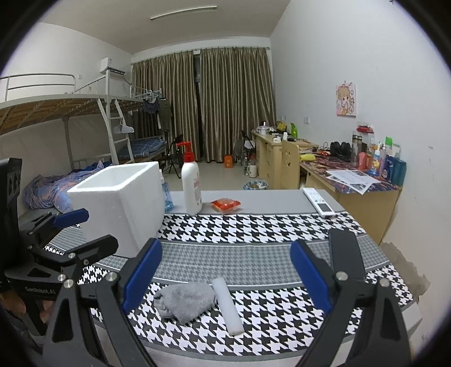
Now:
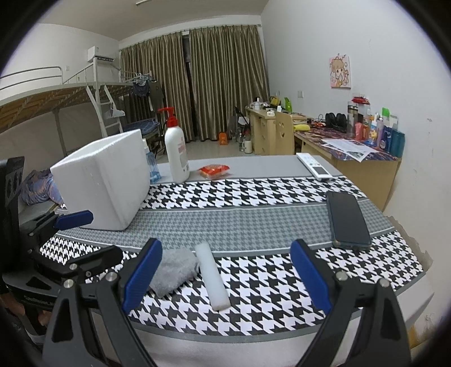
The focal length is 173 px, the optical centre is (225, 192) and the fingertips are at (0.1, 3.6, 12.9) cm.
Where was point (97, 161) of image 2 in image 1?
[120, 196]
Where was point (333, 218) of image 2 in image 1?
[334, 254]
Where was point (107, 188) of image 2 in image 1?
[128, 221]
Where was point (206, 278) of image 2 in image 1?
[222, 308]
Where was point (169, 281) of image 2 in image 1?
[191, 311]
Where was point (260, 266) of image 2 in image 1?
[268, 299]
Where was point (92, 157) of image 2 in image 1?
[115, 192]
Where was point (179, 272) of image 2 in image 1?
[200, 303]
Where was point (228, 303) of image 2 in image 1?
[242, 329]
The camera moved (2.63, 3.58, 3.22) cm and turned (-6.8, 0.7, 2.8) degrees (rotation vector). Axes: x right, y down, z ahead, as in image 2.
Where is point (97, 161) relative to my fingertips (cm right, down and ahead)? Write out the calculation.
In image 1: (120, 196)
Lens distortion: too large to triangulate
Depth ≈ 22.0 cm
Right of the camera ≈ -20.7 cm
Down from the camera ≈ -5.0 cm
Offset = (right, down, depth) - fingertips = (-20.7, -5.0, 22.0) - (0.1, 3.6, 12.9) = (-20.8, -8.6, 9.1) cm
Between the fingers? no
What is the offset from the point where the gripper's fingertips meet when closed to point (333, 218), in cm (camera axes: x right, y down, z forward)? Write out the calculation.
In image 1: (334, 254)
Lens distortion: too large to triangulate
Depth ≈ 26.3 cm
Right of the camera ≈ 19.3 cm
Down from the camera ≈ 4.6 cm
Offset = (right, down, depth) - fingertips = (19.3, 4.6, 26.3) - (0.1, 3.6, 12.9) = (19.2, 1.0, 13.4) cm
Between the fingers? no
